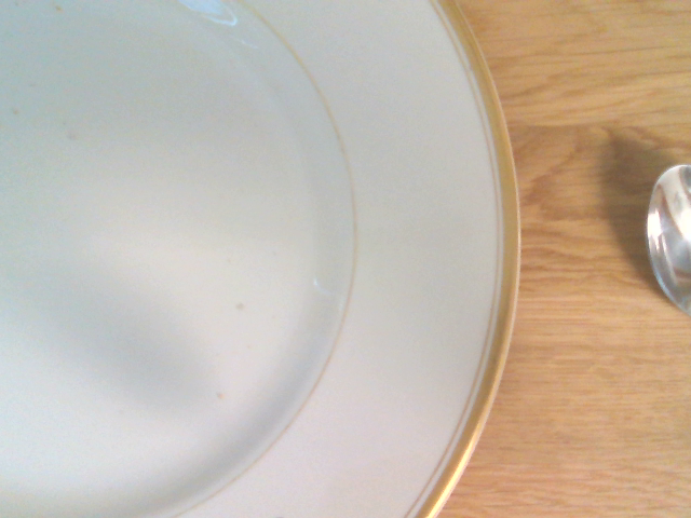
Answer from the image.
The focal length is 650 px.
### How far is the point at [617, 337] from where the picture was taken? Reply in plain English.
Looks like 18.0 centimeters.

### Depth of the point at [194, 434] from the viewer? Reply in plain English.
Depth: 19.0 centimeters.

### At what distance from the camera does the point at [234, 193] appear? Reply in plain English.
The camera is 19.4 centimeters from the point at [234, 193].

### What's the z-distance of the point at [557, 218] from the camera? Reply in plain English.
18.3 centimeters, roughly.

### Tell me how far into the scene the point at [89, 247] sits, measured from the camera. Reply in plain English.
The point at [89, 247] sits about 19.3 centimeters away.

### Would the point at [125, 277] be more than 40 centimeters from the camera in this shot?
No

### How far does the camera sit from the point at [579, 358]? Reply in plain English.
Roughly 18.1 centimeters.

